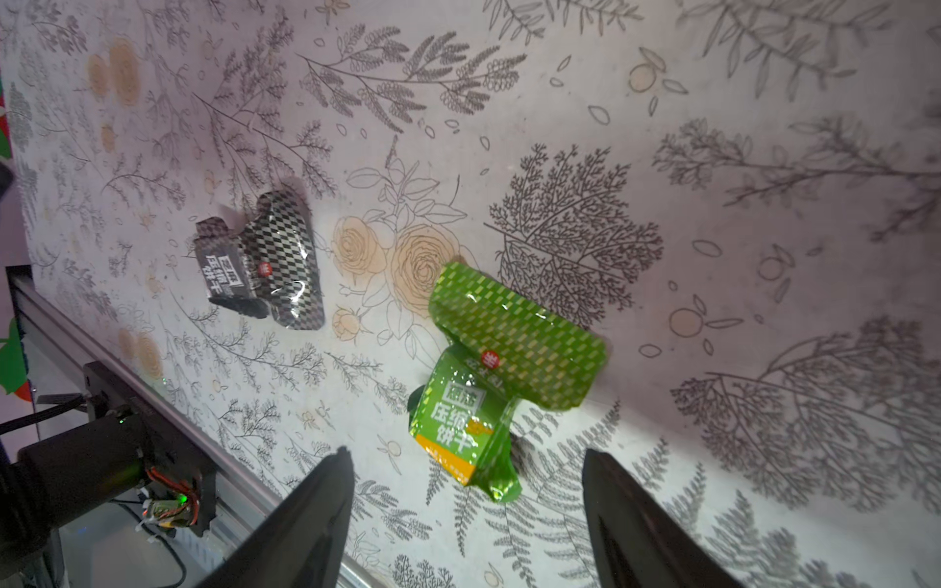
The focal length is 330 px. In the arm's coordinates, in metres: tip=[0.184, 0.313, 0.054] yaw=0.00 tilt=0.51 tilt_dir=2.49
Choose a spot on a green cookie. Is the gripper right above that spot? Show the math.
Green cookie: pixel (508, 366)
Spot straight below the gripper: (496, 426)
Offset right in the picture ≈ 0.002 m
Offset up in the picture ≈ 0.019 m
Picture right, in the arm's axes = (cos(yaw), sin(yaw)) = (cos(0.00), sin(0.00)) = (1.000, 0.000)
Picture up, in the arm's axes = (-sin(yaw), cos(yaw)) = (0.000, 1.000)
Move = offset right × picture right + offset up × picture up = 0.002 × (1.000, 0.000) + 0.019 × (0.000, 1.000) = (0.002, 0.019) m
Target = tip + move = (0.184, 0.313) + (0.002, 0.019) = (0.186, 0.332) m
Distance to move = √(0.002² + 0.019²) = 0.019 m
Lined up (within 0.02 m)? 0.019 < 0.02, so yes
